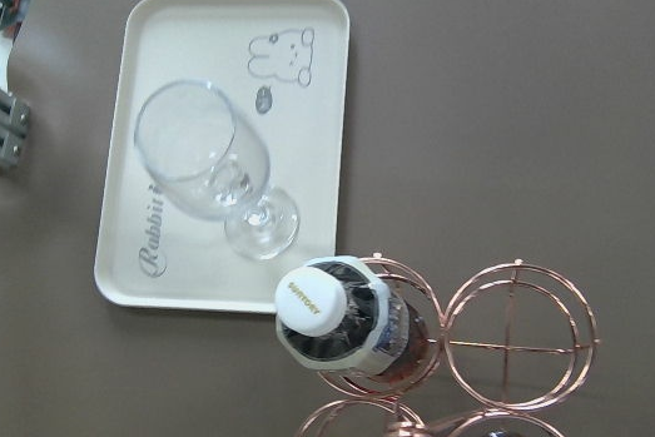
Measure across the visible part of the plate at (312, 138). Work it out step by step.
Actual span ~ 21.0 cm
Edges: (111, 143), (341, 157)
Span in the image = sqrt((341 - 111)**2 + (157 - 143)**2) = 230 px
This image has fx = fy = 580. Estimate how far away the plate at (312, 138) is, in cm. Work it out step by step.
Distance from the camera = focal length * actual span / span in the image = 580 * 21.0 / 230 = 53.0 cm
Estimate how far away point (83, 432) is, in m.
0.508
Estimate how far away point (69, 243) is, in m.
0.528
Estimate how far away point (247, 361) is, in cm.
50.1
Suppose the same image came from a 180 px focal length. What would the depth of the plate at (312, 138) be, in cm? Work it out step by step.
Distance from the camera = focal length * actual span / span in the image = 180 * 21.0 / 230 = 16.4 cm
